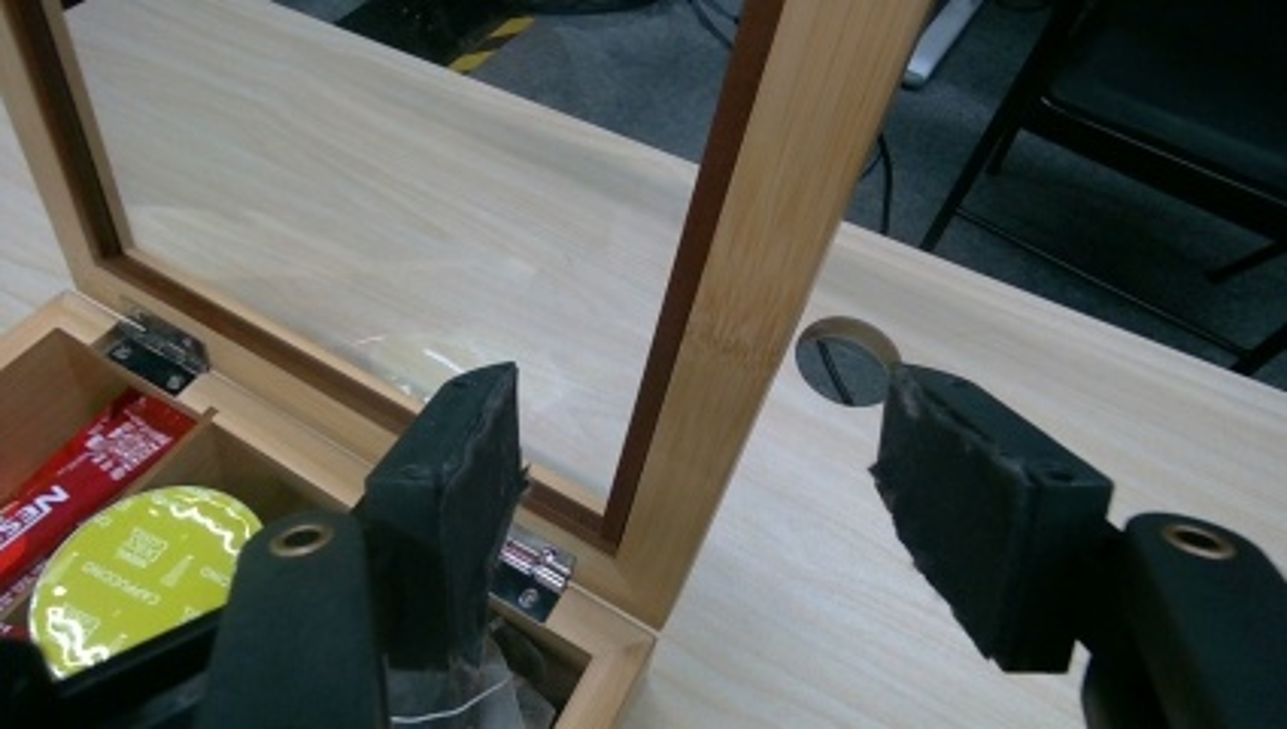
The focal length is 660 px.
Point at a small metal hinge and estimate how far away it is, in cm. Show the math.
Location: (532, 569)
Edge pixels: (510, 606), (545, 545)
Size in pixels = √((545 - 510)² + (606 - 545)²) = 70 px
Actual size ≈ 1.8 cm
Depth = focal length · actual size / size in pixels = 660 · 1.8 / 70 = 17.0 cm
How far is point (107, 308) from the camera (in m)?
0.220
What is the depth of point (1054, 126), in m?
0.817
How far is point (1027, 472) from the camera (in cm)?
6.9
